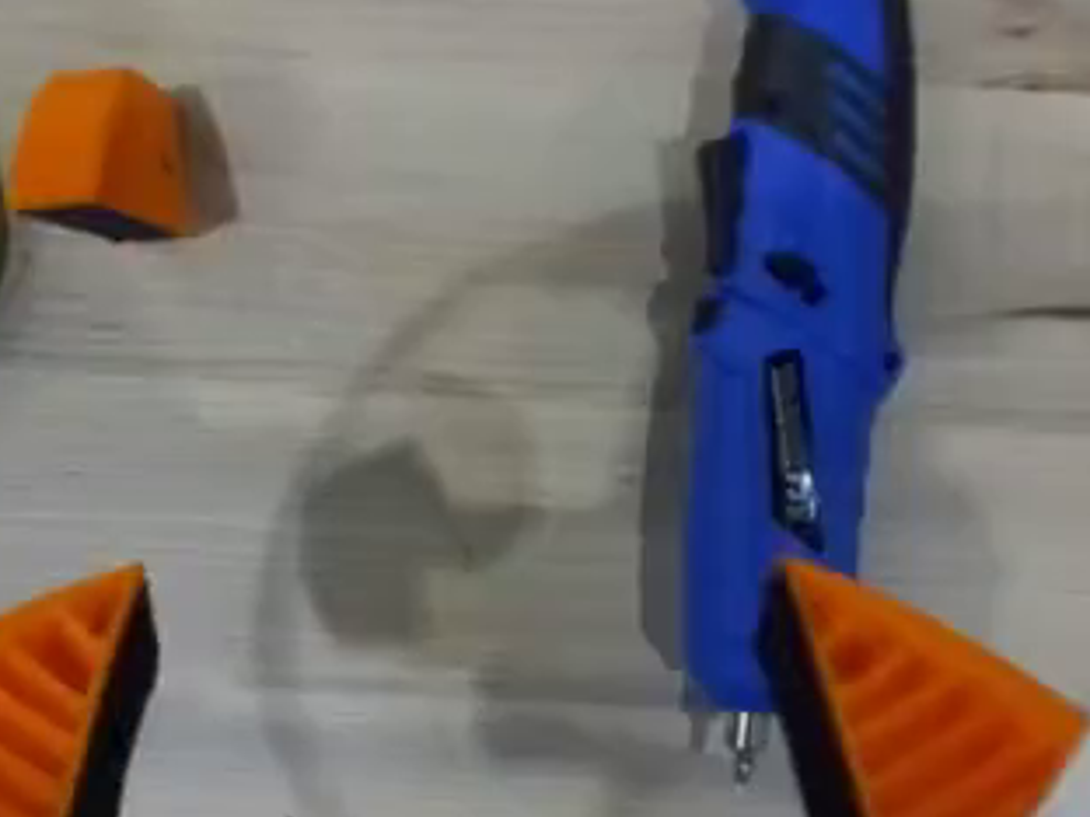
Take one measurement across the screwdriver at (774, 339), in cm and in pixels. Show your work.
Actual size ≈ 5.2 cm
Endpoints: (690, 334), (896, 347)
Apparent size = √((896 - 690)² + (347 - 334)²) = 206 px
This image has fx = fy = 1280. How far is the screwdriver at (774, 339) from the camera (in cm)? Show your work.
Distance from the camera = focal length · actual size / apparent size = 1280 · 5.2 / 206 = 32.3 cm
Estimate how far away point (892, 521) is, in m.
0.366
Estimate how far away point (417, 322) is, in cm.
36.4
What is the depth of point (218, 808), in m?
0.388
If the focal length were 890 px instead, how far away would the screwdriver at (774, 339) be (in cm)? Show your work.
Distance from the camera = focal length · actual size / apparent size = 890 · 5.2 / 206 = 22.5 cm
